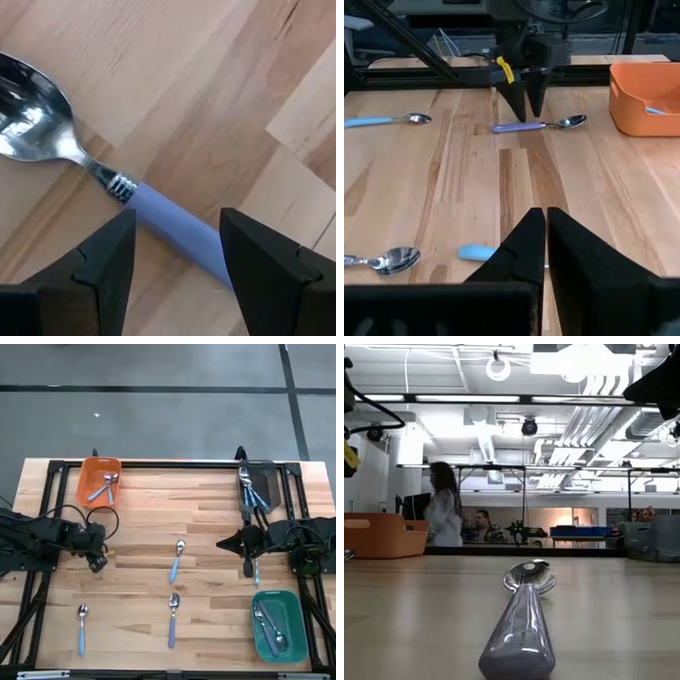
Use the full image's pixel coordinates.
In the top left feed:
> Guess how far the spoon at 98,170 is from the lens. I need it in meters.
Around 0.121 meters.
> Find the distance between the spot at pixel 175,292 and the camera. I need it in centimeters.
The depth is 12.8 centimeters.
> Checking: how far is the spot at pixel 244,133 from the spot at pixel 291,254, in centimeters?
About 7.1 centimeters apart.
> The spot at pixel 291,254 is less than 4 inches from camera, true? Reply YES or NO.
YES
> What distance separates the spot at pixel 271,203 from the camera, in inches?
5.3 inches or so.
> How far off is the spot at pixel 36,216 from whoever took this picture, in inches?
Around 4.7 inches.
